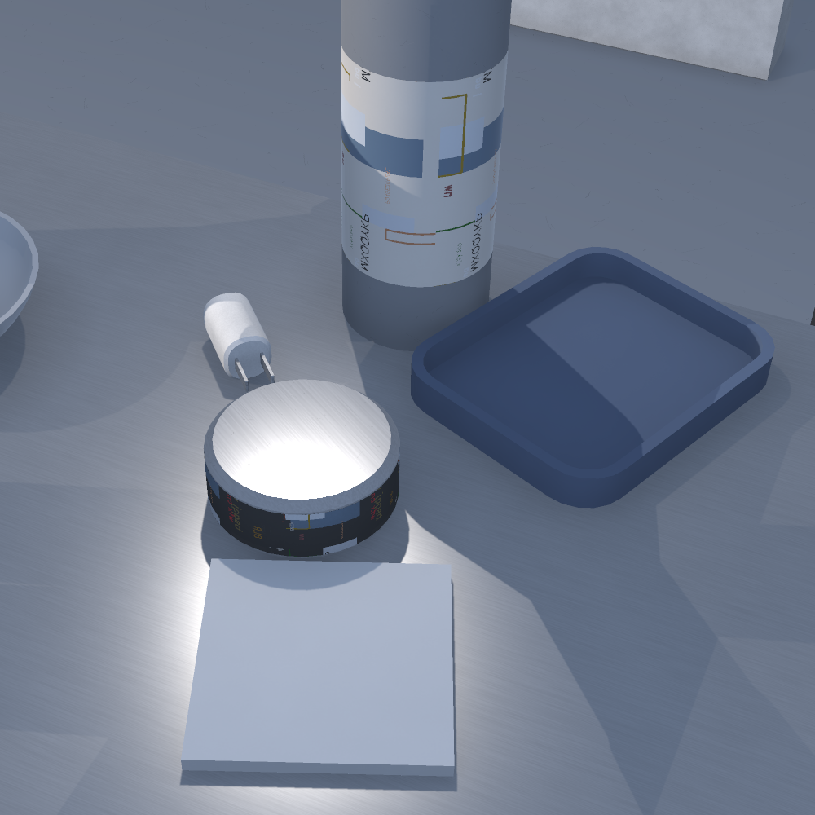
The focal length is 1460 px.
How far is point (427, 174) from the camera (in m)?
0.663
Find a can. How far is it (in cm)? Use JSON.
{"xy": [302, 468], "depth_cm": 61.4}
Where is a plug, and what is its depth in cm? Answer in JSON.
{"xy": [238, 337], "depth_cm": 69.5}
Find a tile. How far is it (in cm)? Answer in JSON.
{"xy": [323, 669], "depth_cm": 57.0}
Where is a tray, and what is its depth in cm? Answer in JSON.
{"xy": [591, 374], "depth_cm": 71.6}
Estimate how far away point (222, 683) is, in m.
0.563
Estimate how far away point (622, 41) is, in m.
2.505
